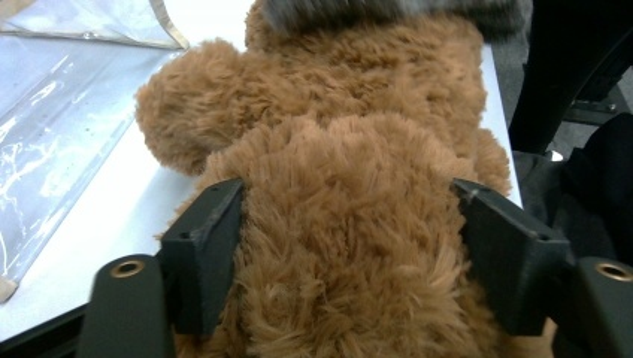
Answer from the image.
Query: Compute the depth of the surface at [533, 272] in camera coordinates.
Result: It's 0.069 meters away.
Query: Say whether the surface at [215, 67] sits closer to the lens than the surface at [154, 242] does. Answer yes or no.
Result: Yes
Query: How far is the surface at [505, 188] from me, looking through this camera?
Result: The depth is 0.163 meters.
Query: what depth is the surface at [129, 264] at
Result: Around 0.066 meters.
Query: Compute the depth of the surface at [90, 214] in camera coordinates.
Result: Approximately 0.211 meters.
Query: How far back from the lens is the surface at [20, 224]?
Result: 0.207 meters.
